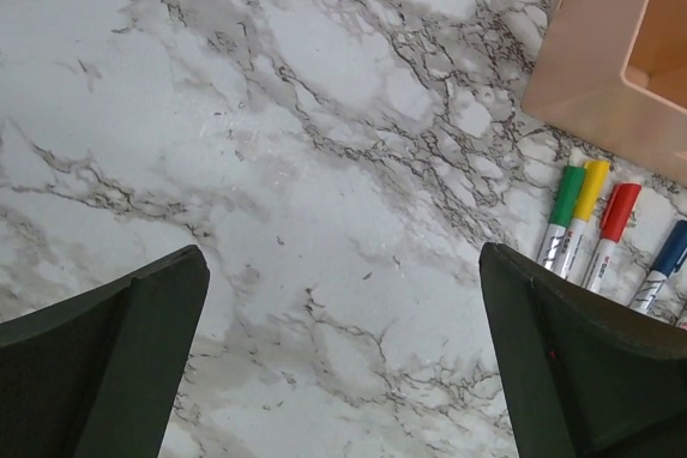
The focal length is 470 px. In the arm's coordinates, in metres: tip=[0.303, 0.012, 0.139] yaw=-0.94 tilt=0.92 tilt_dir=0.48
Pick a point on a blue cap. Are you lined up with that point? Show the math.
Blue cap: pixel (681, 240)
Spot straight below the gripper: (308, 233)
Gap right in the picture ≈ 0.250 m
Gap up in the picture ≈ -0.008 m
Picture right, in the arm's axes = (cos(yaw), sin(yaw)) = (cos(-0.94), sin(-0.94)) = (0.590, -0.808)
Picture up, in the arm's axes = (-sin(yaw), cos(yaw)) = (0.808, 0.590)
Move = gap right × picture right + gap up × picture up = 0.250 × (0.590, -0.808) + (-0.008) × (0.808, 0.590) = (0.141, -0.207) m
Goal = tip + move = (0.303, 0.012) + (0.141, -0.207) = (0.444, -0.195) m
Distance to move = √(0.141² + (-0.207)²) = 0.250 m
Lined up (within 0.02 m)? 0.250 ≥ 0.02, so no
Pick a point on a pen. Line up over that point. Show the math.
Pen: pixel (622, 198)
Spot straight below the gripper: (308, 233)
Gap right in the picture ≈ 0.204 m
Gap up in the picture ≈ 0.020 m
Picture right, in the arm's axes = (cos(yaw), sin(yaw)) = (cos(-0.94), sin(-0.94)) = (0.590, -0.808)
Picture up, in the arm's axes = (-sin(yaw), cos(yaw)) = (0.808, 0.590)
Move = gap right × picture right + gap up × picture up = 0.204 × (0.590, -0.808) + 0.020 × (0.808, 0.590) = (0.137, -0.153) m
Goal = tip + move = (0.303, 0.012) + (0.137, -0.153) = (0.440, -0.141) m
Distance to move = √(0.137² + (-0.153)²) = 0.205 m
Lined up to begin with (within 0.02 m)? 0.205 ≥ 0.02, so no
